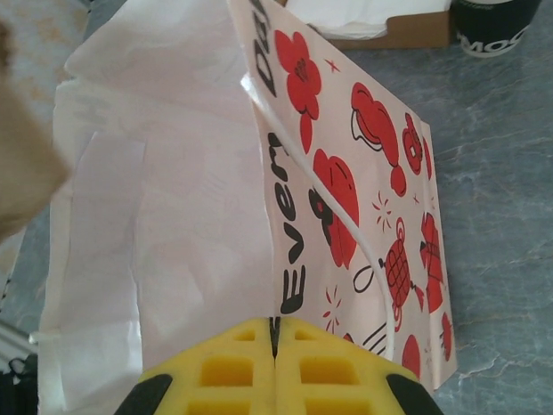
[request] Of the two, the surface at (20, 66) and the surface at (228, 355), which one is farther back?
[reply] The surface at (20, 66)
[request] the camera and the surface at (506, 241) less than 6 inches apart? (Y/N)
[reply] N
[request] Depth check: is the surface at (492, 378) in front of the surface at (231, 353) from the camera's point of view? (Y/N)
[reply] N
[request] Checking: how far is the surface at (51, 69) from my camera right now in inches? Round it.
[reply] Approx. 30 inches
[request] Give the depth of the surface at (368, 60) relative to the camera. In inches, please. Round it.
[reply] Approx. 17 inches
